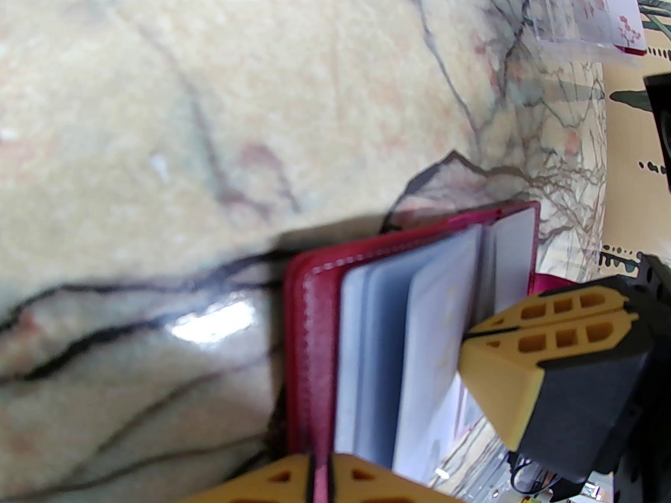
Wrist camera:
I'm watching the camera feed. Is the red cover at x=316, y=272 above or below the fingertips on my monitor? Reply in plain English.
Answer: In the image, the red cover at x=316, y=272 is above the fingertips.
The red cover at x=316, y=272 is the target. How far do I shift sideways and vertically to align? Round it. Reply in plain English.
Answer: You point straight at the red cover at x=316, y=272 after moving 0 centimetres to the right and 5 centimetres up.
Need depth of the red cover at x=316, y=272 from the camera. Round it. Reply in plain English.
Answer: The camera sees the red cover at x=316, y=272 at a depth of 8 centimetres.
